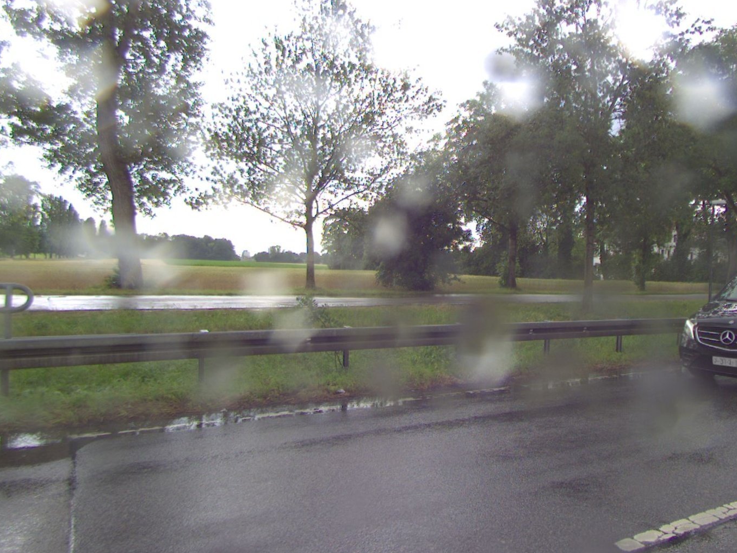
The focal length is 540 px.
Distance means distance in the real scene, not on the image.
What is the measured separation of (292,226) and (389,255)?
6381mm

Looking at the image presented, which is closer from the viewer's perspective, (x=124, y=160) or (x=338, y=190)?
(x=124, y=160)

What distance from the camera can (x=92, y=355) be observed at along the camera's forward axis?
6.06 metres

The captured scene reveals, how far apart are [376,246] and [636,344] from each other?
20.1m

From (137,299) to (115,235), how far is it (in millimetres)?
7153

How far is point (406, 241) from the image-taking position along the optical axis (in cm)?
2828

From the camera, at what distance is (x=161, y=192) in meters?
23.3

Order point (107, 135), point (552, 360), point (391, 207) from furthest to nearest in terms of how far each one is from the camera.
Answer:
point (391, 207), point (107, 135), point (552, 360)

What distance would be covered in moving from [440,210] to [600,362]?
70.1 feet

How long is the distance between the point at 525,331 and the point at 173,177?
1821 centimetres

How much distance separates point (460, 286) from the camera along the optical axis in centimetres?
3375

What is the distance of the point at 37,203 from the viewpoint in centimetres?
2085

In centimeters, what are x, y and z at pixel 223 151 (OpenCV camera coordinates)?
(-622, -520, 2366)

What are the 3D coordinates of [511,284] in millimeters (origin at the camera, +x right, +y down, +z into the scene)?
(9035, 468, 33287)

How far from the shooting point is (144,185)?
2222 centimetres

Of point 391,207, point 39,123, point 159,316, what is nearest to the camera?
point 159,316

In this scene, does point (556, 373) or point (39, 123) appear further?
point (39, 123)

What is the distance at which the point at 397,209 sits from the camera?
28.5 meters

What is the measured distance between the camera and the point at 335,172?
2539 cm

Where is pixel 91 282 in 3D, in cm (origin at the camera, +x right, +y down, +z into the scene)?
(-1147, 23, 2306)

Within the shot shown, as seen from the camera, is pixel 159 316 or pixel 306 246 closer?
pixel 159 316

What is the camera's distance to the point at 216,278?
89.3 ft

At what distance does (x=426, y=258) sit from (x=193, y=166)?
13.3 meters
